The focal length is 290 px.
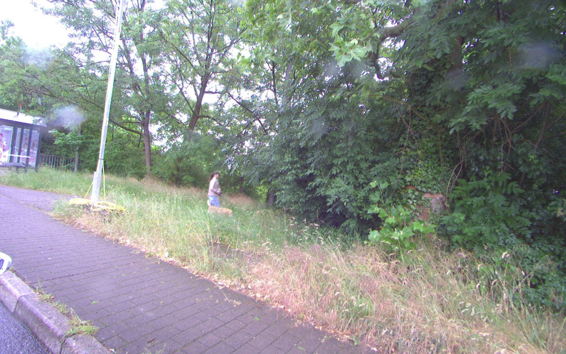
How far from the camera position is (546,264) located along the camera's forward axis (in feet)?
10.7

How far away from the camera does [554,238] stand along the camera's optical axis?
3454mm

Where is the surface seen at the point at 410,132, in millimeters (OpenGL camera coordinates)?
(1896, 751, -4374)

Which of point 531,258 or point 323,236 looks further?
point 323,236

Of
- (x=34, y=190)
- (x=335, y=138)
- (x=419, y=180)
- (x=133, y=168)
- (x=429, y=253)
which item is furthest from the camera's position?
(x=133, y=168)

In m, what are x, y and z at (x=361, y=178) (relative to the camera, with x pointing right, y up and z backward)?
(1.22, 0.10, -4.60)

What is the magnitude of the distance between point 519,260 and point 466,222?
650 millimetres

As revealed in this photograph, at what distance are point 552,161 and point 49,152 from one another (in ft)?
81.1

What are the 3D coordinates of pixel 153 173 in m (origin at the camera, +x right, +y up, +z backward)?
(-6.39, 0.53, -14.25)

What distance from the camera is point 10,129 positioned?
1513cm

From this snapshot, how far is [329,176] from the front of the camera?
15.6ft

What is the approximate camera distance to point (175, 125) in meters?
16.8

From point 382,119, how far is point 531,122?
188 cm

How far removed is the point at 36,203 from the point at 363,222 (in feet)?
28.3

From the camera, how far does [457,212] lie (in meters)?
4.14

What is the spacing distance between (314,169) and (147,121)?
12.7 m

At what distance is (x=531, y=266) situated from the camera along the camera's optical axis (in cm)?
326

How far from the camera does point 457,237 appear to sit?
12.6 feet

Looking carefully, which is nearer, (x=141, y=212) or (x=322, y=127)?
(x=322, y=127)

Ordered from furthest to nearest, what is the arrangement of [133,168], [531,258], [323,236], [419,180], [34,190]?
[133,168] > [34,190] > [323,236] > [419,180] > [531,258]

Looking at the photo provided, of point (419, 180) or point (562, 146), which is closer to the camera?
point (562, 146)

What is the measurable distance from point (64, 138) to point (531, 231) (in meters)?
20.1

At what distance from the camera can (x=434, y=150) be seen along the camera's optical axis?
13.6 ft
